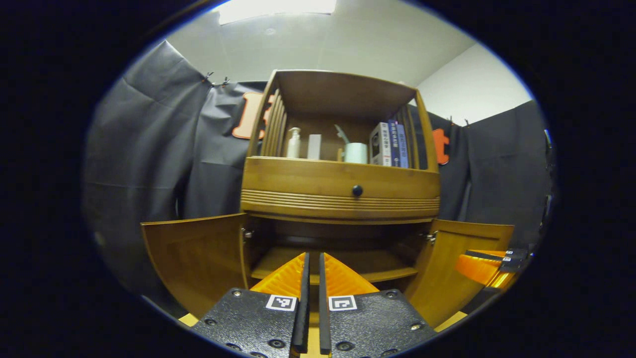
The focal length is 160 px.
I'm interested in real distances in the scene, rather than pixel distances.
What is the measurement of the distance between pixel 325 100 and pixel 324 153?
0.910 feet

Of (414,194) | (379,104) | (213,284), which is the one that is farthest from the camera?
(379,104)

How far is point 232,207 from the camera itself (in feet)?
2.088

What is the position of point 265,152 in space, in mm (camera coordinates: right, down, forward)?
(-178, -110, 511)

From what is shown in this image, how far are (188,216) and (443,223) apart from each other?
90.3 centimetres

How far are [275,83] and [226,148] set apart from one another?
40.2cm

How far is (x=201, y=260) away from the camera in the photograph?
0.178 m

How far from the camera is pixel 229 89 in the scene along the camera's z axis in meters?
0.692

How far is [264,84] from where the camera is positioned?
760 millimetres

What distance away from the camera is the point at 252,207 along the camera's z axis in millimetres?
328

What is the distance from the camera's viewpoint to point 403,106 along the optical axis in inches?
21.48

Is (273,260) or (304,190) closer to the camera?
(304,190)

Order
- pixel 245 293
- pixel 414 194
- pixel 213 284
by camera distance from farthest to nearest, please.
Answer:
1. pixel 414 194
2. pixel 213 284
3. pixel 245 293

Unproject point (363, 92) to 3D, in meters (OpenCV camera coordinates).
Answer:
(0.183, -0.401, 0.524)

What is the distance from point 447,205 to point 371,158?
600 mm

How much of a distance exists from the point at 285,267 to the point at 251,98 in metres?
0.937

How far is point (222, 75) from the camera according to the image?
66.7cm

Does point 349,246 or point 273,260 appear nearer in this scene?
point 273,260

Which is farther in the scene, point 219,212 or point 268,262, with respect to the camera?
point 219,212

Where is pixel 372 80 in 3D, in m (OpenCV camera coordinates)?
(0.199, -0.415, 0.444)

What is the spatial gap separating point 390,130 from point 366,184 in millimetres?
361

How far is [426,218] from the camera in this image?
33.5 cm

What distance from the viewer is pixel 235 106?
0.693 meters
